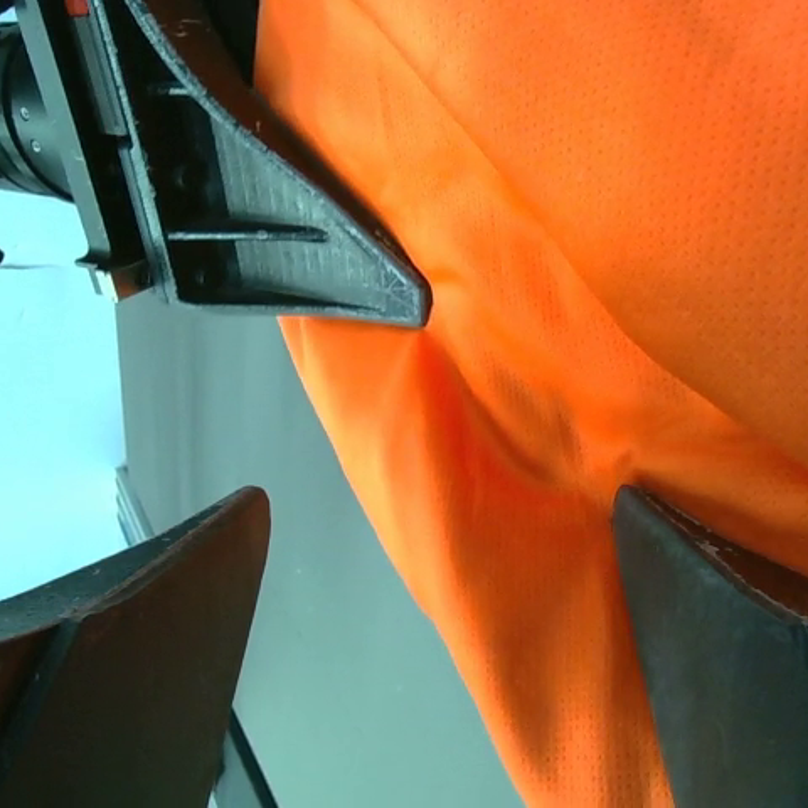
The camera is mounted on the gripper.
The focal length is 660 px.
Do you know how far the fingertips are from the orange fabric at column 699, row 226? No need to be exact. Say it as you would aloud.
three inches
